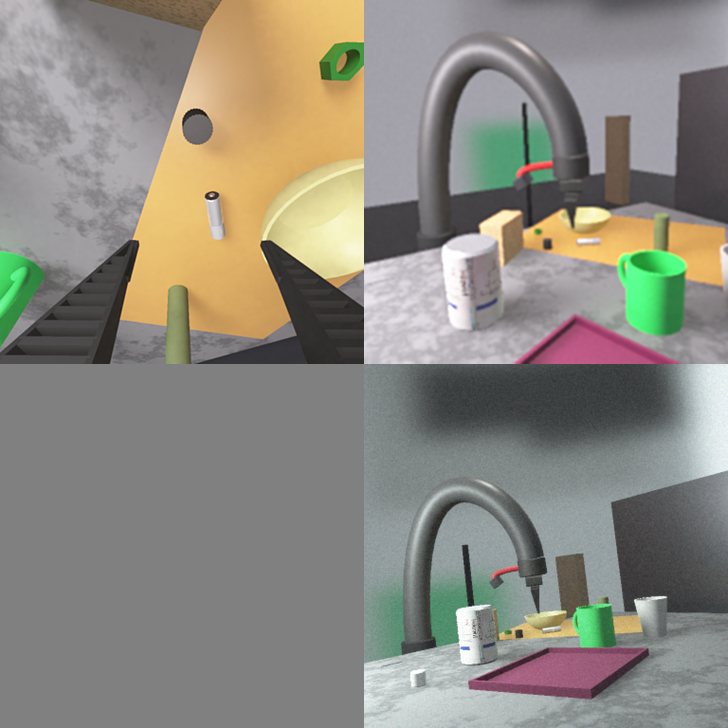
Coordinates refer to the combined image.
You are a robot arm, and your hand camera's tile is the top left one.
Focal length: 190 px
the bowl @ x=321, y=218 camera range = 0.185 m.
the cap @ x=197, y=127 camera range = 0.118 m.
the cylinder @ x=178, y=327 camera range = 0.208 m.
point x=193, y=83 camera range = 0.123 m.
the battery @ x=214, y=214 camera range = 0.166 m.
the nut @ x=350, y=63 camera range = 0.115 m.
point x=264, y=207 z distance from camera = 0.181 m.
